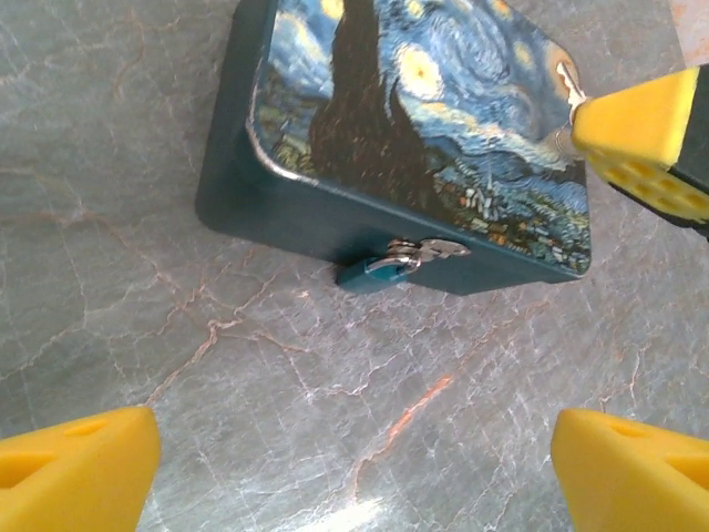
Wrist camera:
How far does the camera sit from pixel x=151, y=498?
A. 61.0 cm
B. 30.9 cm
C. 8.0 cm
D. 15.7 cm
D.
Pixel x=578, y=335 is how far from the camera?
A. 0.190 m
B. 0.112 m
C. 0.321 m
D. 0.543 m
C.
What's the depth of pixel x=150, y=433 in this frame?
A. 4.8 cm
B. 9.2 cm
B.
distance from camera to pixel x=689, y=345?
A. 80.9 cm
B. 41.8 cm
B.
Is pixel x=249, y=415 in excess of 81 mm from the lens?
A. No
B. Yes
B.
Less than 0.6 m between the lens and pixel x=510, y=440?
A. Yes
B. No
A.
